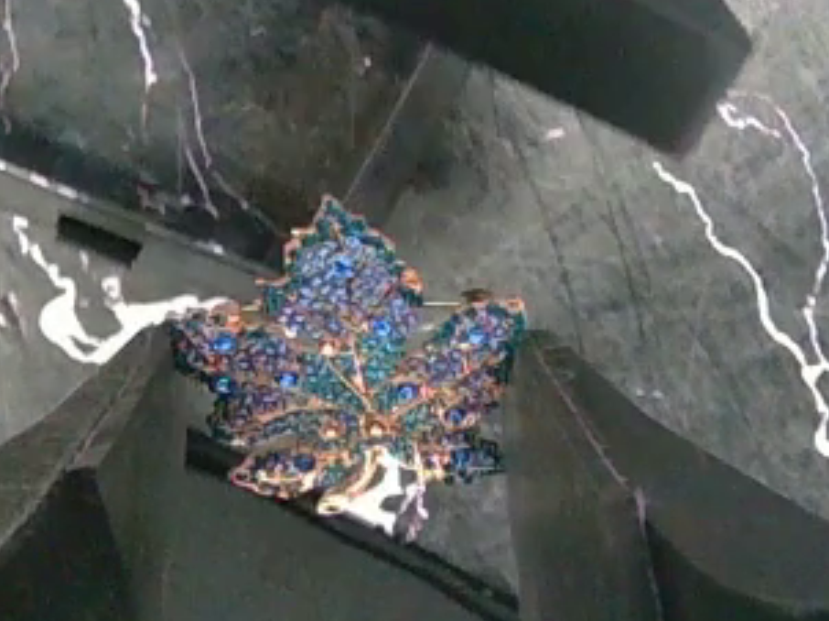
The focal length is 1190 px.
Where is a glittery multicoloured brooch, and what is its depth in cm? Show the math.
Location: (358, 397)
Edge pixels: (280, 499), (406, 267)
Size in the image = sqrt((406 - 280)^2 + (499 - 267)^2) = 264 px
Physical size ≈ 3.2 cm
Depth = focal length * physical size / size in the image = 1190 * 3.2 / 264 = 14.4 cm
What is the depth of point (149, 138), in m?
0.167
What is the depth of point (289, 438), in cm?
13.9
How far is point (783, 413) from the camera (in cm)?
19.6
